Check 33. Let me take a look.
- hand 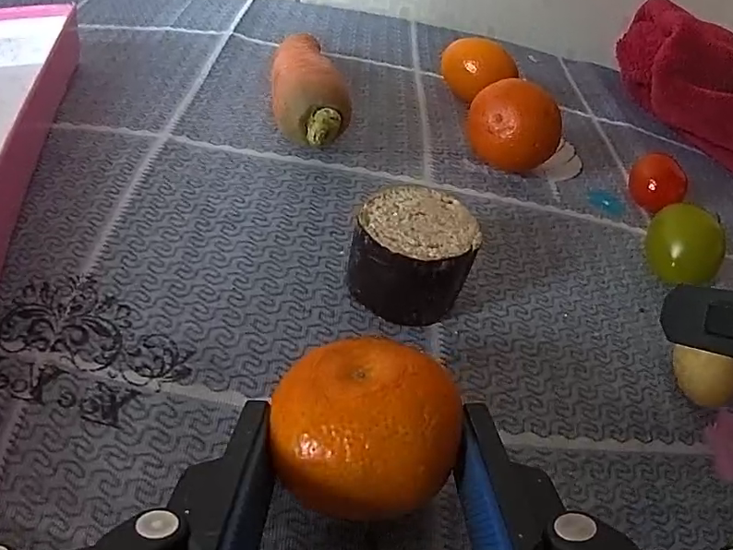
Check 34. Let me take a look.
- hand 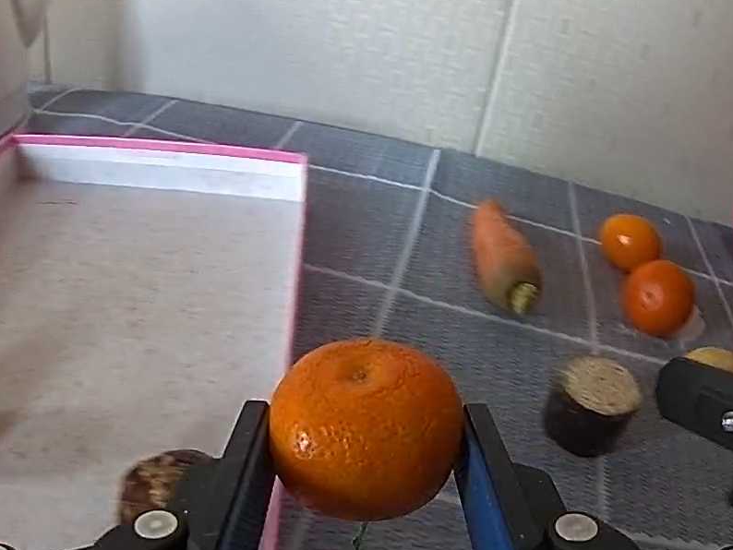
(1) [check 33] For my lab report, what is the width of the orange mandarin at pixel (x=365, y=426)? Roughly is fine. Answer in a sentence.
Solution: The real width of the orange mandarin at pixel (x=365, y=426) is roughly 4 centimeters.
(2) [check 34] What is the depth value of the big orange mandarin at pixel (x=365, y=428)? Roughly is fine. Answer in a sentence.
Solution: Along the camera's viewing axis, the big orange mandarin at pixel (x=365, y=428) is 10 centimeters out.
